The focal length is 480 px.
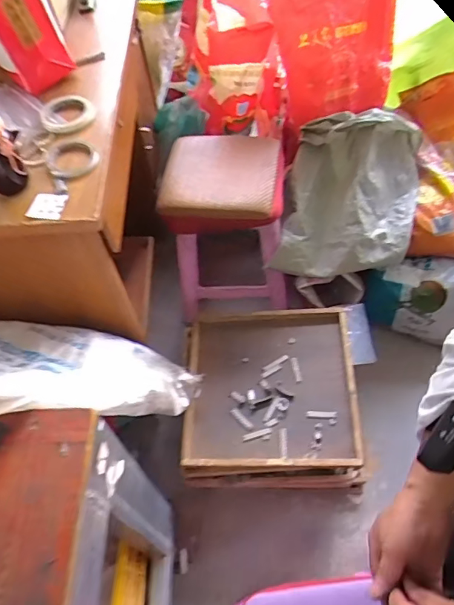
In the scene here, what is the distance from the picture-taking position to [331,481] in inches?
45.61

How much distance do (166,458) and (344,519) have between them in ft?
1.540

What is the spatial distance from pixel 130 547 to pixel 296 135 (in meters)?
1.235

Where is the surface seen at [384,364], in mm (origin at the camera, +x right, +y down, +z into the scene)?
(451, 177, 1359)

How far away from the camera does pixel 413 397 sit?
1342 millimetres

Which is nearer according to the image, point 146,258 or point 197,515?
point 197,515

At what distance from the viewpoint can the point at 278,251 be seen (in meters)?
1.294

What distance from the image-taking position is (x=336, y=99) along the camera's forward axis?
1.397 m

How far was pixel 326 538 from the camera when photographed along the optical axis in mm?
1161

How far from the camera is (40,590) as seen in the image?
495mm

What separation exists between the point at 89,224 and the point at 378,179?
0.848 meters

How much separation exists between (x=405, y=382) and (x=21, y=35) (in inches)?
49.02

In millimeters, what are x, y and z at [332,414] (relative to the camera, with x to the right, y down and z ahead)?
(246, 262, 1115)

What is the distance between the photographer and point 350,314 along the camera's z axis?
126.8cm

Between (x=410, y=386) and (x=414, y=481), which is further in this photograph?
(x=410, y=386)

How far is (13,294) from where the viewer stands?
101.7cm

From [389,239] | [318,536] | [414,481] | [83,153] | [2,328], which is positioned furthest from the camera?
[389,239]

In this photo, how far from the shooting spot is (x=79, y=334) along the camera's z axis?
40.51 inches

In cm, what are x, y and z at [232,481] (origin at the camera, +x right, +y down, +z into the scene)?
(1.2, 42.9, 114.1)

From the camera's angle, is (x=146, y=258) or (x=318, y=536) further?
(x=146, y=258)

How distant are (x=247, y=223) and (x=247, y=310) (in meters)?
0.391

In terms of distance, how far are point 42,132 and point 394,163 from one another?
935mm

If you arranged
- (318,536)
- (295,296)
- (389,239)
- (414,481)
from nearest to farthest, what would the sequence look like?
(414,481), (318,536), (389,239), (295,296)
